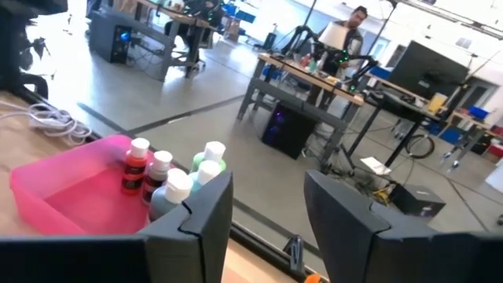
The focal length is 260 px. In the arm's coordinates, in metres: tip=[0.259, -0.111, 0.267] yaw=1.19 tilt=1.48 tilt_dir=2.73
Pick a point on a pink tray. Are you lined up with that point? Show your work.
Pink tray: pixel (72, 203)
Where the gripper would land if it went straight down: below the image
Error right in the image ≈ -0.207 m
Error up in the image ≈ 0.216 m
Image right, in the arm's axes = (cos(yaw), sin(yaw)) = (cos(1.19), sin(1.19)) = (0.372, 0.928)
Image up, in the arm's axes = (-sin(yaw), cos(yaw)) = (-0.928, 0.372)
Move = error right · image right + error up · image up = -0.207 · (0.372, 0.928) + 0.216 · (-0.928, 0.372) = (-0.277, -0.112) m
Target = tip + move = (0.259, -0.111) + (-0.277, -0.112) = (-0.018, -0.223) m
Length of the move = √((-0.277)² + (-0.112)²) = 0.299 m
Lined up (within 0.02 m)? 0.299 ≥ 0.02, so no
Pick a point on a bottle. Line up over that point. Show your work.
Bottle: pixel (156, 177)
Where the gripper would land if it went straight down: below the image
Error right in the image ≈ -0.100 m
Error up in the image ≈ 0.252 m
Image right, in the arm's axes = (cos(yaw), sin(yaw)) = (cos(1.19), sin(1.19)) = (0.372, 0.928)
Image up, in the arm's axes = (-sin(yaw), cos(yaw)) = (-0.928, 0.372)
Move = error right · image right + error up · image up = -0.100 · (0.372, 0.928) + 0.252 · (-0.928, 0.372) = (-0.271, 0.001) m
Target = tip + move = (0.259, -0.111) + (-0.271, 0.001) = (-0.012, -0.110) m
Length of the move = √((-0.271)² + 0.001²) = 0.271 m
Lined up already (within 0.02 m)? 0.271 ≥ 0.02, so no
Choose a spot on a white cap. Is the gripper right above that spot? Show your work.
White cap: pixel (210, 170)
Where the gripper would land if it went straight down: below the image
Error right in the image ≈ -0.022 m
Error up in the image ≈ 0.175 m
Image right, in the arm's axes = (cos(yaw), sin(yaw)) = (cos(1.19), sin(1.19)) = (0.372, 0.928)
Image up, in the arm's axes = (-sin(yaw), cos(yaw)) = (-0.928, 0.372)
Move = error right · image right + error up · image up = -0.022 · (0.372, 0.928) + 0.175 · (-0.928, 0.372) = (-0.171, 0.045) m
Target = tip + move = (0.259, -0.111) + (-0.171, 0.045) = (0.088, -0.066) m
Length of the move = √((-0.171)² + 0.045²) = 0.177 m
Lined up (within 0.02 m)? 0.177 ≥ 0.02, so no
